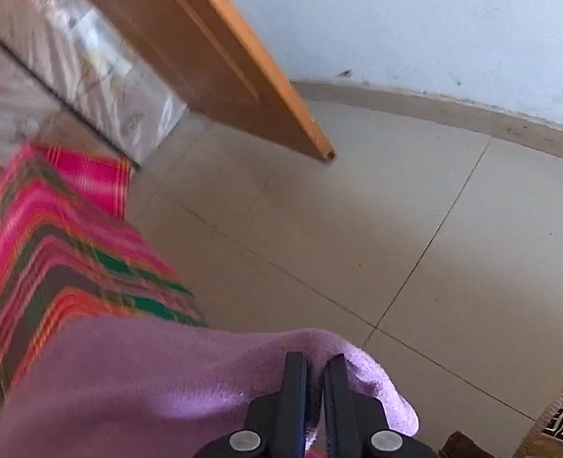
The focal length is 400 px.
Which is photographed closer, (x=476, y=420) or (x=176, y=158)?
(x=476, y=420)

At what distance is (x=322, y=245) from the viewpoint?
3.360 feet

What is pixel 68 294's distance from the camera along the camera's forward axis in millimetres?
202

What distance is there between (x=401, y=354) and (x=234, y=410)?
0.73m

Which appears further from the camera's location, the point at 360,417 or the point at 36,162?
the point at 36,162

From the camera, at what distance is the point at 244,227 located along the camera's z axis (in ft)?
4.01

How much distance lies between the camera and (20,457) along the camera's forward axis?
111 mm

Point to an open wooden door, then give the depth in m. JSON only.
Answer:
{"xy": [191, 2], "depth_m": 0.832}

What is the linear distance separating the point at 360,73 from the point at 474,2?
1.670ft

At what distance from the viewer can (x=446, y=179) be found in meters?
0.92

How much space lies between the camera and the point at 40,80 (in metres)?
1.42

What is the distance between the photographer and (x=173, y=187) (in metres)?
1.59

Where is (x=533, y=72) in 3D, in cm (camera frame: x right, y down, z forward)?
(53.2, -35.3, 67.7)

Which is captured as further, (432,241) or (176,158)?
(176,158)

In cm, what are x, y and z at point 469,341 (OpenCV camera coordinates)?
(37.2, 22.0, 69.7)

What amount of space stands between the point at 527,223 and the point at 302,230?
58.7 cm

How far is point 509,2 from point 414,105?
47.1cm

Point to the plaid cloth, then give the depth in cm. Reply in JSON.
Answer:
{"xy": [63, 259], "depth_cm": 23.6}

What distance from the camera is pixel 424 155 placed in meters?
0.99
